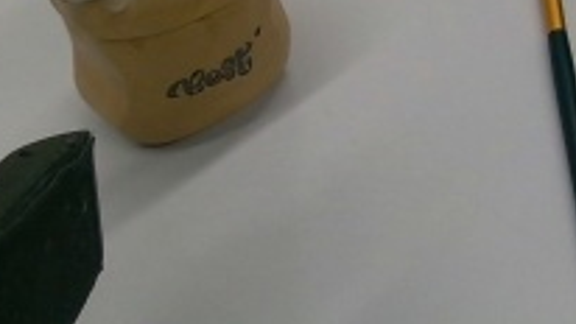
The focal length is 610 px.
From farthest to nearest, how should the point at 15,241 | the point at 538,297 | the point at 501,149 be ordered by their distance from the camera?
1. the point at 501,149
2. the point at 538,297
3. the point at 15,241

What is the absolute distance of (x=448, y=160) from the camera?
222 millimetres

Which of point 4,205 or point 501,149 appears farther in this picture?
point 501,149

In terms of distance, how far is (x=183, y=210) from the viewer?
0.22 meters

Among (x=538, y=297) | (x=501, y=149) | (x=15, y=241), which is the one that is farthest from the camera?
(x=501, y=149)

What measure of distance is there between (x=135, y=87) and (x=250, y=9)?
0.05 metres

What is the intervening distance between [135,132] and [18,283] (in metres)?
0.16

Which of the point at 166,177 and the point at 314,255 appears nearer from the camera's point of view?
the point at 314,255

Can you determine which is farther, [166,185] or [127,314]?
[166,185]

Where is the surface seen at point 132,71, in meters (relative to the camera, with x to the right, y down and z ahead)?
(-0.051, -0.030, 0.198)

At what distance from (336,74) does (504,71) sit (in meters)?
0.07

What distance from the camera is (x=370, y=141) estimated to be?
230 mm

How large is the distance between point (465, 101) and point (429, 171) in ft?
0.12

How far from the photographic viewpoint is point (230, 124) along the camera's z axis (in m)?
0.24

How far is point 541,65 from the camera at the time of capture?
0.787 feet

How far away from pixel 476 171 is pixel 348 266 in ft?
0.19

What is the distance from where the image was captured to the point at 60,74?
0.856 ft

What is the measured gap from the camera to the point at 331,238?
0.21m

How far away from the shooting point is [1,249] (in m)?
0.07

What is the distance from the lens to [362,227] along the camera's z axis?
0.21m

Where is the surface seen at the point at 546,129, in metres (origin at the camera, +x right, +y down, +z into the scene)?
(0.096, -0.012, 0.225)

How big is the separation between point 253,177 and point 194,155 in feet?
0.08

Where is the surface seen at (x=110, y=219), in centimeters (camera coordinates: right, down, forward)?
(-6.5, 2.1, 22.4)
